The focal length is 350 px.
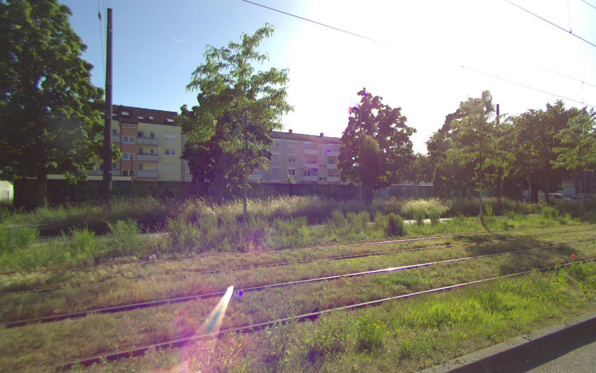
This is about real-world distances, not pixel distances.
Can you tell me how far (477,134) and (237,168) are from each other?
15.1m

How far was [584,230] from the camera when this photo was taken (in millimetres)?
12959

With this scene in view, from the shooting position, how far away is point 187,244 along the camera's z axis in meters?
9.19

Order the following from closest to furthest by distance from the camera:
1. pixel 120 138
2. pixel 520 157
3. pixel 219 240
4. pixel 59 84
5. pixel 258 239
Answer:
pixel 219 240, pixel 258 239, pixel 59 84, pixel 520 157, pixel 120 138

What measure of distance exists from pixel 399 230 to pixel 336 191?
2280 centimetres

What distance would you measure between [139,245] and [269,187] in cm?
2319

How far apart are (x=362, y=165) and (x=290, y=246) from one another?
52.5 ft

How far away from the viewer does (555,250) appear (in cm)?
861

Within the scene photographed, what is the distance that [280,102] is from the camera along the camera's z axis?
9.98m

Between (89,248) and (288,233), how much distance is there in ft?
17.2

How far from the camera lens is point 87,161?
23.6 metres

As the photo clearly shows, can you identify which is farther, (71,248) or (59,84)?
(59,84)

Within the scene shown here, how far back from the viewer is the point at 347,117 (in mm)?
34399

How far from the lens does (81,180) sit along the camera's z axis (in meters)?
24.6

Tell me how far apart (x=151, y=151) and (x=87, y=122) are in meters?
41.6

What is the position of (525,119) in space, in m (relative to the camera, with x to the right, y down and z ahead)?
(23.24, -6.53, 35.79)

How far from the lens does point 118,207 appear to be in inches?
622

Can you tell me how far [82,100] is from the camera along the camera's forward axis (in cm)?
2179

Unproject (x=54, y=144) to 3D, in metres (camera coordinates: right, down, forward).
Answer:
(-16.77, -2.80, 24.40)

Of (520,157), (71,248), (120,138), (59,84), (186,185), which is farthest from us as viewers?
(120,138)

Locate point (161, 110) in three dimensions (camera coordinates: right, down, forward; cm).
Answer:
(-2610, -1388, 6744)

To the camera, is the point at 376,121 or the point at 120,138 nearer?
the point at 376,121

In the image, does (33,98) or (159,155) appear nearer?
(33,98)
